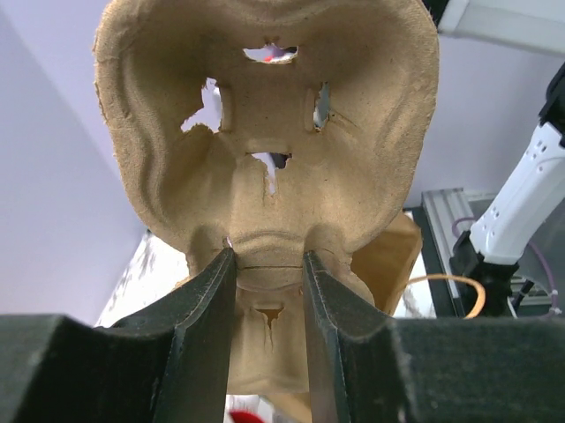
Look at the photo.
Prompt: What's the difference between how far the brown pulp cup carrier at pixel <265, 132> is and how far pixel <151, 326> is from the camera?
A) 238 mm
B) 138 mm
C) 80 mm
Response: C

Prompt: Guess how far pixel <344, 248> is from the lens.
A) 145 mm
B) 100 mm
C) 48 mm
D) 70 mm
Response: A

Prompt: What's the 3D distance pixel <227, 259> to the brown pulp cup carrier at pixel <265, 132>?
A) 59 mm
B) 34 mm
Response: A

Prompt: Which one is less deep in the scene, pixel <227, 259> or pixel <540, 37>?
A) pixel <227, 259>
B) pixel <540, 37>
Response: A

Prompt: Compute the depth of pixel <265, 255> in camera coordinates.
A) 82 mm
B) 48 mm
C) 28 mm
D) 142 mm
Response: D

Prompt: What depth would a depth sensor at the camera report for pixel <85, 199>?
A) 771 mm
B) 1469 mm
Response: A

Prompt: Can you measure pixel <83, 49> to pixel <151, 326>?
A) 1393 mm
B) 776 mm
Response: B

Prompt: Camera-to-pixel <83, 49> range?
A) 663 mm
B) 467 mm
Response: A

